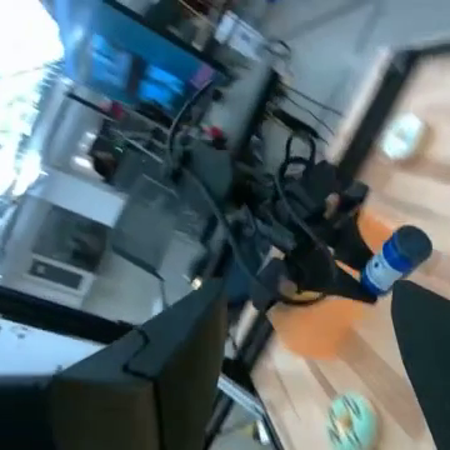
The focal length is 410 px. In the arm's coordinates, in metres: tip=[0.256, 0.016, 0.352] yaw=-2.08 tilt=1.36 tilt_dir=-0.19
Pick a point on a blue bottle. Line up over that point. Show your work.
Blue bottle: pixel (406, 250)
Going straight down, the gripper lands: right of the image
Offset right in the image ≈ -0.071 m
Offset up in the image ≈ 0.169 m
Image right, in the arm's axes = (cos(yaw), sin(yaw)) = (cos(-2.08), sin(-2.08)) = (-0.487, -0.873)
Image up, in the arm's axes = (-sin(yaw), cos(yaw)) = (0.873, -0.487)
Move = offset right × image right + offset up × image up = -0.071 × (-0.487, -0.873) + 0.169 × (0.873, -0.487) = (0.182, -0.020) m
New position = tip + move = (0.256, 0.016) + (0.182, -0.020) = (0.438, -0.004) m
Distance to move = √(0.182² + (-0.020)²) = 0.183 m
Lined up to begin with (within 0.02 m)? 0.183 ≥ 0.02, so no
